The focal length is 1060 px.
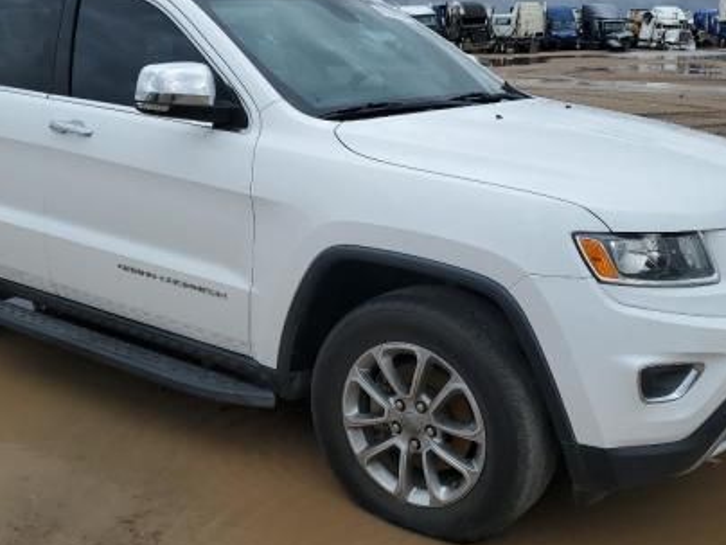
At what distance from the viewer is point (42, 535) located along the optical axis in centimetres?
358

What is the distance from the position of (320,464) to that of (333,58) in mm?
1585

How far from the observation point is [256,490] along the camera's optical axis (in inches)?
155

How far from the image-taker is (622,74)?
99.0ft

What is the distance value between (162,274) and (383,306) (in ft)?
3.36

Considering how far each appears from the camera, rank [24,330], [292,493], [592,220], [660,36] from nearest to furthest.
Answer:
1. [592,220]
2. [292,493]
3. [24,330]
4. [660,36]

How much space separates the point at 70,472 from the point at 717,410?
93.8 inches

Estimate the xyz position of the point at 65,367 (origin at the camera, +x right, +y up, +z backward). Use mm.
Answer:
(-1484, -475, -5256)

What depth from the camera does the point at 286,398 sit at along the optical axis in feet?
12.7

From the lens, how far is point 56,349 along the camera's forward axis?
218 inches

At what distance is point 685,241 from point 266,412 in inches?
86.7

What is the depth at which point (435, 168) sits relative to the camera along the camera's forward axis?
10.9 ft

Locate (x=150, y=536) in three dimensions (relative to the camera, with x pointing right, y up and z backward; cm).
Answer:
(-72, -89, -356)

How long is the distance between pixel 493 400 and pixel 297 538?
2.85 ft

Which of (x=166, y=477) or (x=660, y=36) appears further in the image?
(x=660, y=36)

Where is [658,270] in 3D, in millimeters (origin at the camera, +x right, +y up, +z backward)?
(848, 5, -3074)

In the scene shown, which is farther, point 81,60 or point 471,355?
point 81,60

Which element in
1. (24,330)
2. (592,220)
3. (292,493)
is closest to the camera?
(592,220)

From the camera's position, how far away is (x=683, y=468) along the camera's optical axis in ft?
10.4

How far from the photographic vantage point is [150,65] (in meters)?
3.89

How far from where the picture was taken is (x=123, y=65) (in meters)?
4.28

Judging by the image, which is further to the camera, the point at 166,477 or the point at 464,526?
the point at 166,477

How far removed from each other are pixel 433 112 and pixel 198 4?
1.01m
